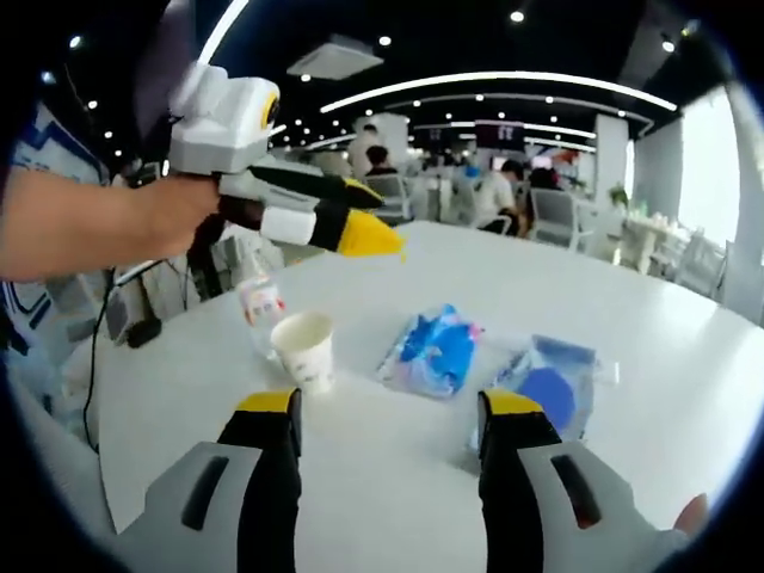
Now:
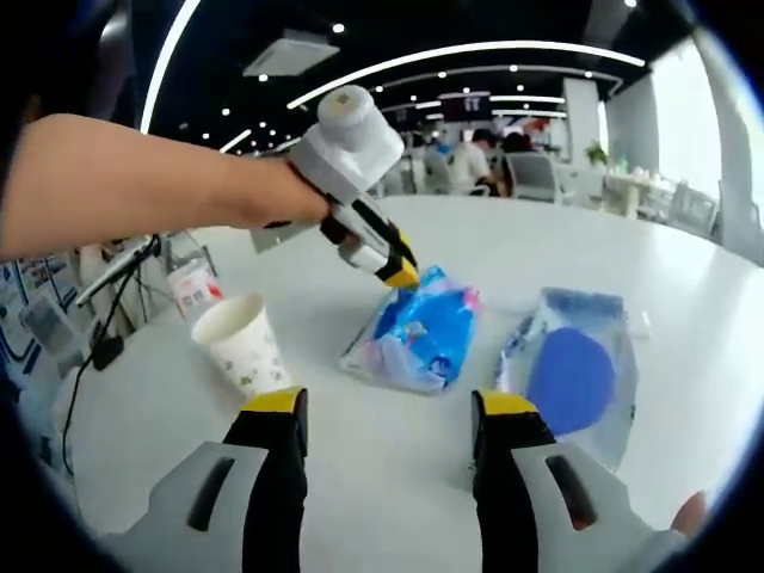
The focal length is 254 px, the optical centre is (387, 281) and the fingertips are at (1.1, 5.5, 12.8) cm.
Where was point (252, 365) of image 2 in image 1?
[317, 368]
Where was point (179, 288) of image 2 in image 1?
[252, 299]
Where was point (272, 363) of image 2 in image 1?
[330, 368]
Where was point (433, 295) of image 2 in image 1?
[446, 326]
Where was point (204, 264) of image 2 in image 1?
[274, 283]
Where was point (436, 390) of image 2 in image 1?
[446, 396]
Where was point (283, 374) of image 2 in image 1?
[333, 377]
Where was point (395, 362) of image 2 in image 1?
[418, 373]
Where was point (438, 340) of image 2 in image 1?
[449, 360]
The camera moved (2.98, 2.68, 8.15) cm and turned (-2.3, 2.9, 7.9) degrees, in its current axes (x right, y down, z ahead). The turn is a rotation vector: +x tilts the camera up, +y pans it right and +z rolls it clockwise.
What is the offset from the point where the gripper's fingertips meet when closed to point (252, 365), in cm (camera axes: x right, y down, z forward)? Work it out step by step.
In image 1: (317, 368)
Lens distortion: too large to triangulate
Depth by eye ≈ 16.8 cm
Right of the camera ≈ -10.4 cm
Down from the camera ≈ 6.5 cm
Offset = (right, down, depth) - fingertips = (-10.4, 6.5, 16.8) - (1.1, 5.5, 12.8) = (-11.5, 1.0, 4.0) cm
Would closing now pinch that exact spot? no
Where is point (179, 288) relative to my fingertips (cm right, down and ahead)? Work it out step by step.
In image 1: (252, 299)
Lens distortion: too large to triangulate
Depth by eye ≈ 19.0 cm
Right of the camera ≈ -20.7 cm
Down from the camera ≈ 0.7 cm
Offset = (right, down, depth) - fingertips = (-20.7, 0.7, 19.0) - (1.1, 5.5, 12.8) = (-21.8, -4.8, 6.2) cm
Would closing now pinch that exact spot? no
